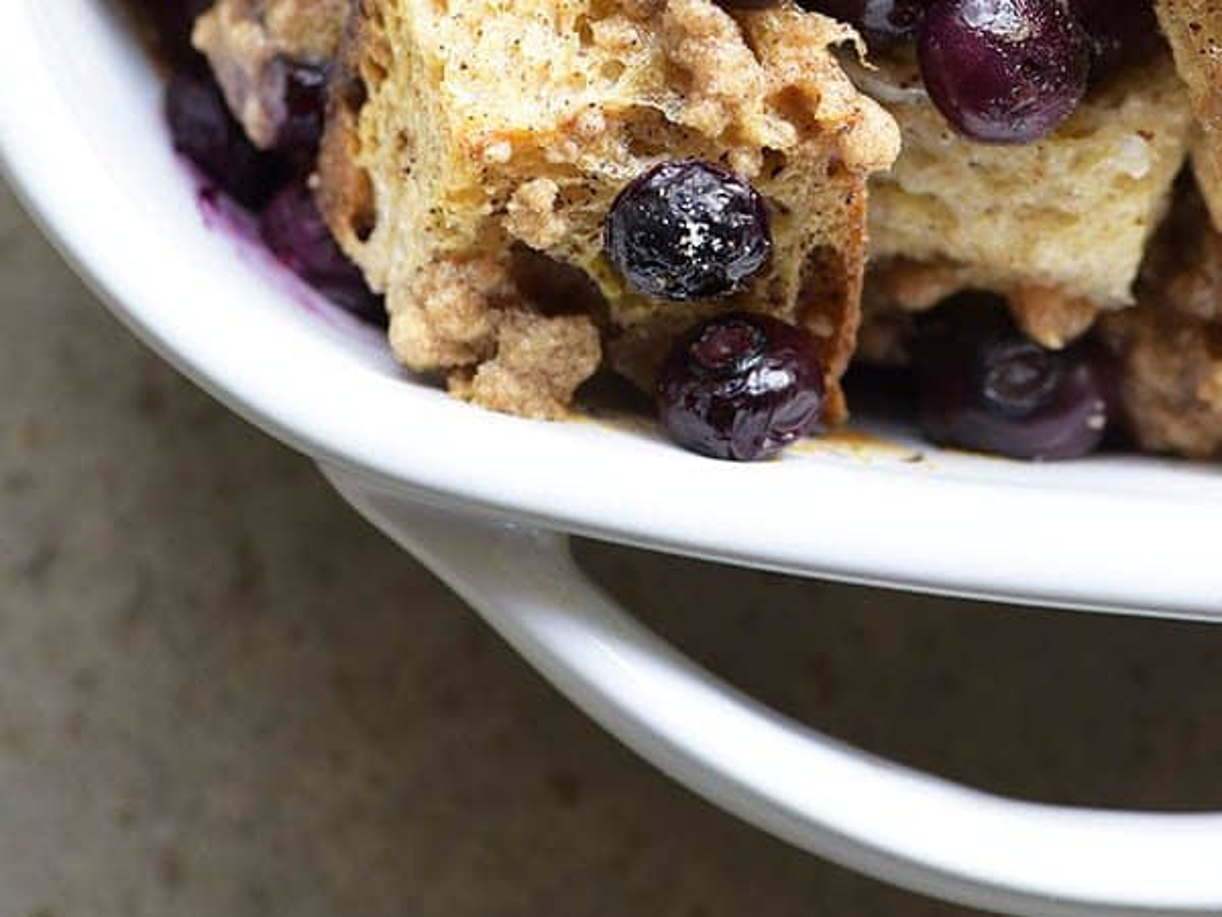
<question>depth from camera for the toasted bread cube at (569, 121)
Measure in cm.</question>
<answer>The depth is 24.4 cm.</answer>
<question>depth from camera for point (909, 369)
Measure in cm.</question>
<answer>The depth is 28.6 cm.</answer>
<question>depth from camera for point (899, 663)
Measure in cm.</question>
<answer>The depth is 30.9 cm.</answer>
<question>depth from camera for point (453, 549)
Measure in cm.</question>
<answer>The depth is 25.1 cm.</answer>
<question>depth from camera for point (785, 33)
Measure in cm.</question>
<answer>The depth is 24.4 cm.</answer>
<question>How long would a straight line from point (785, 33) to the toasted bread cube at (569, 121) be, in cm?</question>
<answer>Looks like 1.7 cm.</answer>
